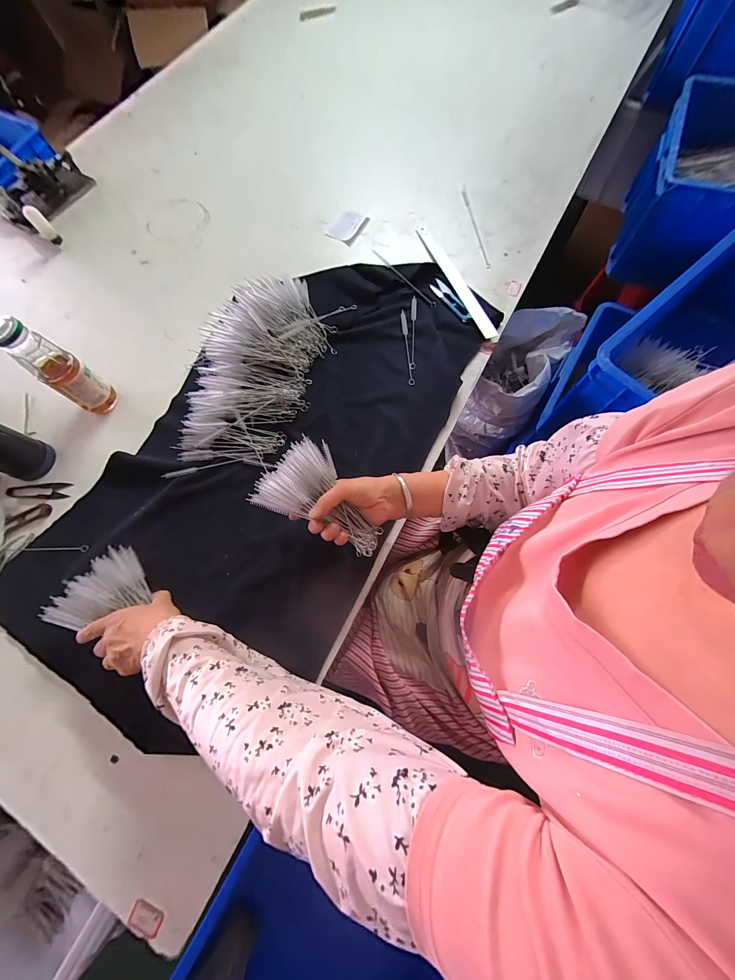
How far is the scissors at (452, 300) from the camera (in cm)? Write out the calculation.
Edge pixels: (433, 281), (470, 321)
Actual span parallel to the image plane ≈ 10.6 cm
Span in pixels = √((470 - 433)² + (321 - 281)²) = 54 px
Focal length ≈ 320 px
Depth = focal length · actual span / span in pixels = 320 · 10.6 / 54 = 62.8 cm
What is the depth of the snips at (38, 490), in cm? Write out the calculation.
Edge pixels: (6, 495), (70, 495)
Actual span parallel to the image plane ≈ 10.5 cm
Span in pixels = 70 - 6 = 64 px
Depth = focal length · actual span / span in pixels = 320 · 10.5 / 64 = 52.5 cm
